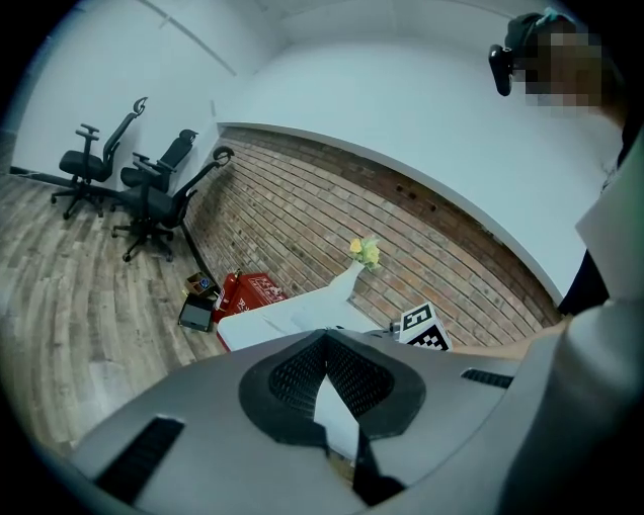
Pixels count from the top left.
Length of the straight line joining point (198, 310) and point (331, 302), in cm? 94.5 cm
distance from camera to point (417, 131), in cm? 52.3 cm
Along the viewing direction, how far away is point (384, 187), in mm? 717 mm
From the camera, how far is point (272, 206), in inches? 38.3 in
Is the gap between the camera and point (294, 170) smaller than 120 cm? Yes
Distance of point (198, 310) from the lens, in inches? 34.2 in
